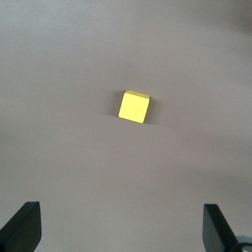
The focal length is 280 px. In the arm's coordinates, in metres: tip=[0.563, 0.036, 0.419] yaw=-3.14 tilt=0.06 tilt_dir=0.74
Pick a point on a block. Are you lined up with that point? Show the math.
Block: pixel (134, 107)
Spot straight below the gripper: (144, 110)
Error right in the picture ≈ -0.017 m
Error up in the picture ≈ 0.007 m
Picture right, in the arm's axes = (cos(yaw), sin(yaw)) = (cos(-3.14), sin(-3.14)) = (-1.000, -0.002)
Picture up, in the arm's axes = (-sin(yaw), cos(yaw)) = (0.002, -1.000)
Move = error right * picture right + error up * picture up = -0.017 * (-1.000, -0.002) + 0.007 * (0.002, -1.000) = (0.017, -0.007) m
New position = tip + move = (0.563, 0.036) + (0.017, -0.007) = (0.580, 0.029) m
Distance to move = sqrt(0.017^2 + (-0.007)^2) = 0.018 m
Lined up (within 0.02 m)? 0.018 < 0.02, so yes
